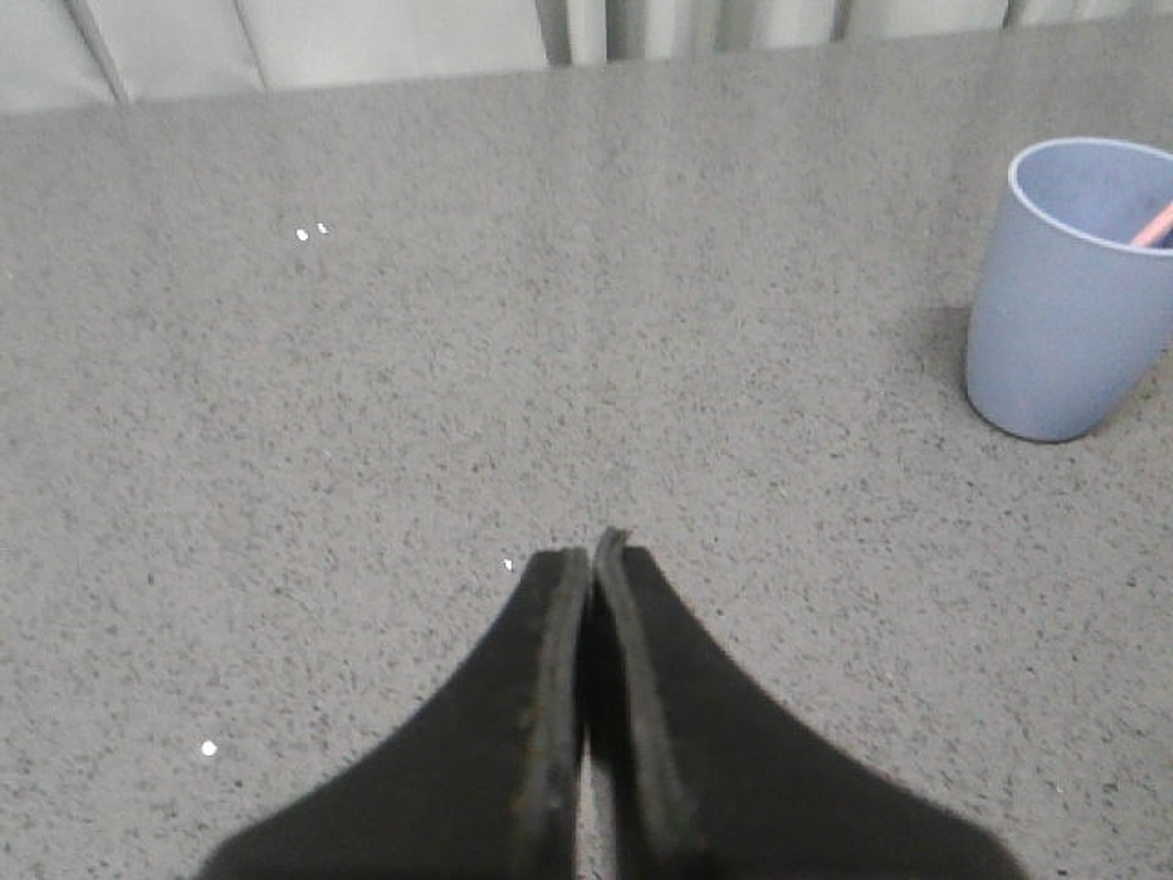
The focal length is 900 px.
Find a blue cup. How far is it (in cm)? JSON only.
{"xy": [1073, 310], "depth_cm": 32.4}
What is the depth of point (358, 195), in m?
0.529
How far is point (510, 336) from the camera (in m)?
0.436
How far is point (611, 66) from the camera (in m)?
0.653
